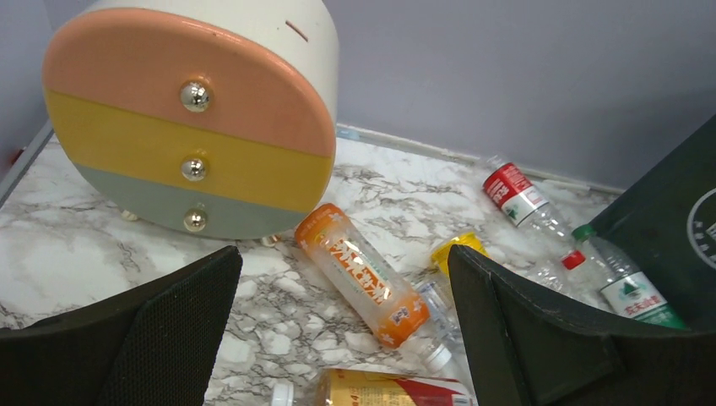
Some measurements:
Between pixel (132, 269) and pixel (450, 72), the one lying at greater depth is pixel (450, 72).
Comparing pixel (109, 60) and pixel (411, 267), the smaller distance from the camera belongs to pixel (109, 60).
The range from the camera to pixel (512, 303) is 9.2 cm.
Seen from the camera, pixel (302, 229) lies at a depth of 41.7 cm.
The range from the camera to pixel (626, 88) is 61.1 cm.
